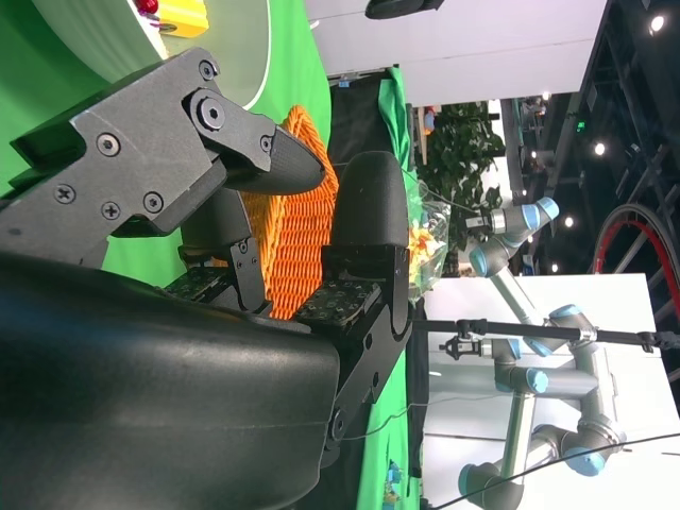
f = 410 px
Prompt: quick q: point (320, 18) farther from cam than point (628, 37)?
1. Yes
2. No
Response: 2

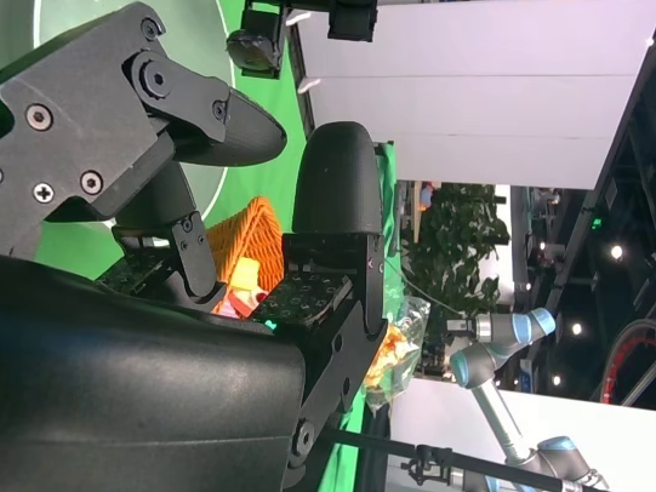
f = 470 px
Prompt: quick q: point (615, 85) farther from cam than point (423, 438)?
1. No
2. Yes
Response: 2

